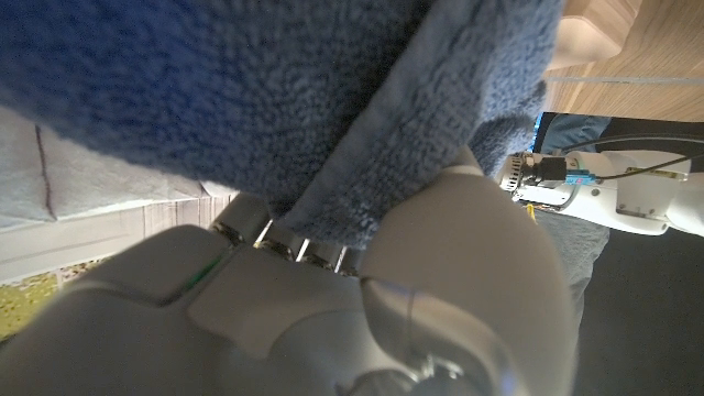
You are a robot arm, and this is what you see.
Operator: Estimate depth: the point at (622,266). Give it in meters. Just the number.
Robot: 1.23
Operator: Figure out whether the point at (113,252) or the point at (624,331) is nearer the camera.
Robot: point at (113,252)
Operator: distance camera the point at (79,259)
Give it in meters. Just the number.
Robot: 0.35
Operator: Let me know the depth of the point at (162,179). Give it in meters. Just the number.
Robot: 0.42
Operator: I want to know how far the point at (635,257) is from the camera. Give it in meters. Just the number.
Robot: 1.22
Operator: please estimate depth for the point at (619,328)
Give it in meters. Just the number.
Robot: 1.24
